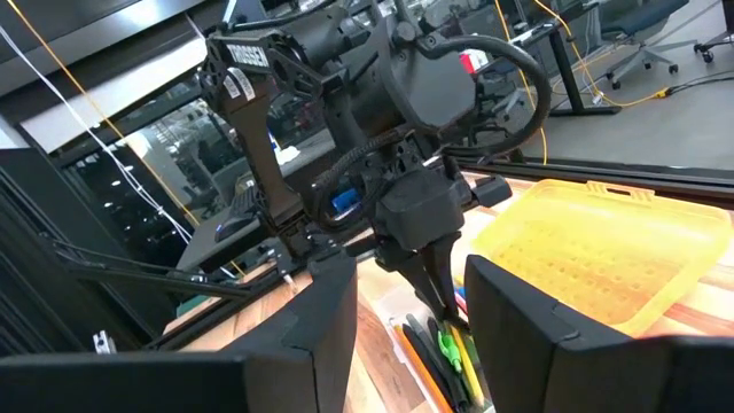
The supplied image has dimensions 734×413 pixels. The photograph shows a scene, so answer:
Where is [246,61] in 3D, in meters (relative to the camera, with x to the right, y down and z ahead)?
(-0.128, -0.144, 0.369)

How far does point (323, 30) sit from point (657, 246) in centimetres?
34.0

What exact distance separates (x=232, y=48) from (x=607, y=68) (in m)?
3.917

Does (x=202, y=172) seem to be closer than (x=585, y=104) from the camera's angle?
No

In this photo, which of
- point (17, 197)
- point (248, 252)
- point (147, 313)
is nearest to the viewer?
point (248, 252)

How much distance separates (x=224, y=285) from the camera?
70.3 centimetres

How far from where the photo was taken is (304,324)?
0.065m

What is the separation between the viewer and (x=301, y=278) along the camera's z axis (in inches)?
27.62

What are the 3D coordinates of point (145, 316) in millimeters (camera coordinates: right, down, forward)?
(-1662, 801, 2673)

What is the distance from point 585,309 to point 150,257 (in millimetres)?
3776

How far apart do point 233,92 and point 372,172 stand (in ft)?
0.884

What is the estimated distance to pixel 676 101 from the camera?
7.999 feet

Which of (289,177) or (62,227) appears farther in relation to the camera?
(62,227)

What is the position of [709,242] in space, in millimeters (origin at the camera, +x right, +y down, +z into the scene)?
(265, 29, 291)

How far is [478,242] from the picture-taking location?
1.500 feet

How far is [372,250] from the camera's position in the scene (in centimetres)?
31.2

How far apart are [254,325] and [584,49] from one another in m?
3.764

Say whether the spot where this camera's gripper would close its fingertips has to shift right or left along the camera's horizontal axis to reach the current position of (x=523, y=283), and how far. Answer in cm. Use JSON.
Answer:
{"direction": "right", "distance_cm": 2.3}

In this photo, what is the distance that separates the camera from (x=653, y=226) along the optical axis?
0.345 metres

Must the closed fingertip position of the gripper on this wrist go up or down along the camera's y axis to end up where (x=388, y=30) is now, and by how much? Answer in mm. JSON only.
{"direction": "up", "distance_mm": 125}

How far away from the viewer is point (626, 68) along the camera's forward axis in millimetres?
3120

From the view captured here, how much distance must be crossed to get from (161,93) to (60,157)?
0.965 metres

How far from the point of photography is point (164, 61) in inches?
124.77

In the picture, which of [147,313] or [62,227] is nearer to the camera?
[62,227]

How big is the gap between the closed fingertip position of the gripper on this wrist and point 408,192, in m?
0.162

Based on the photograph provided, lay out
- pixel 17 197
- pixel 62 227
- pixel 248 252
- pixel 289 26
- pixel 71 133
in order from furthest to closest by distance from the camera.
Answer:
1. pixel 71 133
2. pixel 62 227
3. pixel 17 197
4. pixel 248 252
5. pixel 289 26

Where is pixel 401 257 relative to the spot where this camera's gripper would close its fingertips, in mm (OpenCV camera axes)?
(12, 23, 193)
